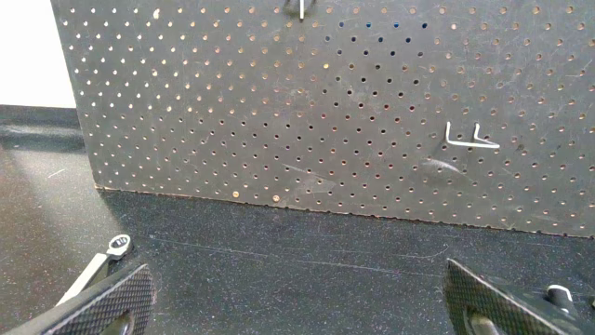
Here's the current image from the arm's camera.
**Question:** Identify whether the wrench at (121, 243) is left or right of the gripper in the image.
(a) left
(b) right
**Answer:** (a)

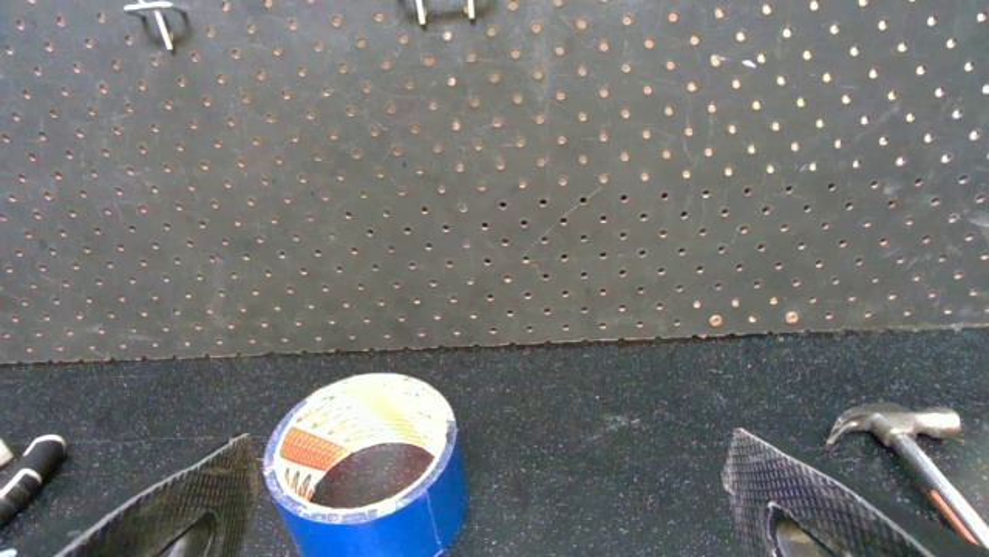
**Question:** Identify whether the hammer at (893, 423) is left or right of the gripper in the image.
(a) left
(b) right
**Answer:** (b)

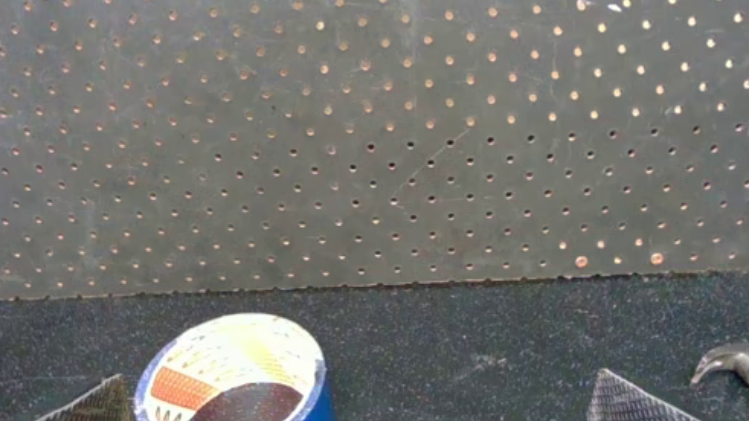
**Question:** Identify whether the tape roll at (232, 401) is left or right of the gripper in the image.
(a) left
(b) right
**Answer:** (a)

